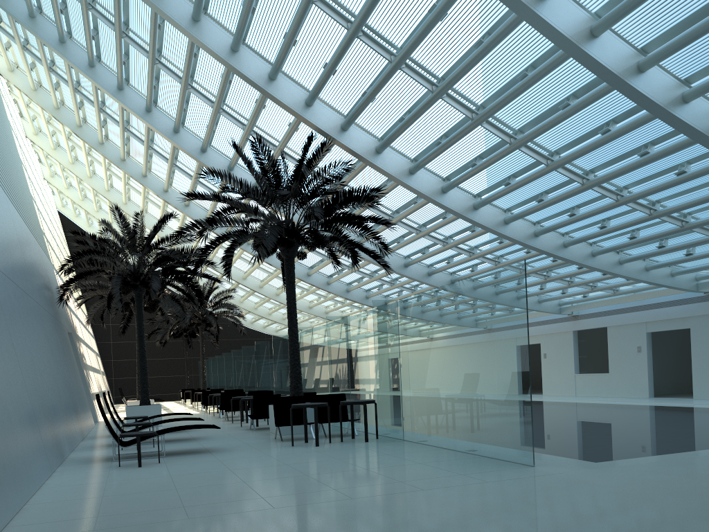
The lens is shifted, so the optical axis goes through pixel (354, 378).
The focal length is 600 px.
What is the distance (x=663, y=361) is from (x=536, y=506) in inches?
770

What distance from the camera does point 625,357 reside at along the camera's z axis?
21.6 meters

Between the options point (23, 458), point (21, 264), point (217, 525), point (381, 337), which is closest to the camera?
point (217, 525)

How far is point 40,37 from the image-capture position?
17.3 m

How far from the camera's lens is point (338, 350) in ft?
45.8

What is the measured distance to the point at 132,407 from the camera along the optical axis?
698 inches

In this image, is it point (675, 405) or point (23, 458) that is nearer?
point (23, 458)

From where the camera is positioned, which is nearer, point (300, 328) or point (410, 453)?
point (410, 453)

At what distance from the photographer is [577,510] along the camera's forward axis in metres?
5.29

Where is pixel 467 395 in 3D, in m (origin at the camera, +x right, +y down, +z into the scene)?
(1.71, 0.25, 9.16)

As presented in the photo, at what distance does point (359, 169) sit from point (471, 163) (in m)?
2.99

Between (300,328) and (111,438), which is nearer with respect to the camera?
(111,438)

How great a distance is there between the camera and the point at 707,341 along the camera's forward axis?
18.5 m

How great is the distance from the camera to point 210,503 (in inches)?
249

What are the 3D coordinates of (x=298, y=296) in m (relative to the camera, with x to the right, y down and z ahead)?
(-2.88, -4.21, 31.16)

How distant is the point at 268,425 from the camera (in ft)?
53.9

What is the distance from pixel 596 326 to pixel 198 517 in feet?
67.1

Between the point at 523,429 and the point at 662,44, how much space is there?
6.28m

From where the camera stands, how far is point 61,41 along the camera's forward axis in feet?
57.3

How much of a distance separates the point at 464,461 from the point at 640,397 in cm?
1528

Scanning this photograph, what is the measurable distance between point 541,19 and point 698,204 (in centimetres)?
601

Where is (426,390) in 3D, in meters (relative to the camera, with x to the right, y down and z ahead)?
(1.25, 0.21, 10.40)

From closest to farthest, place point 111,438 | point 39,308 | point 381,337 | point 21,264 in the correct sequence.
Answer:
point 381,337 → point 21,264 → point 39,308 → point 111,438
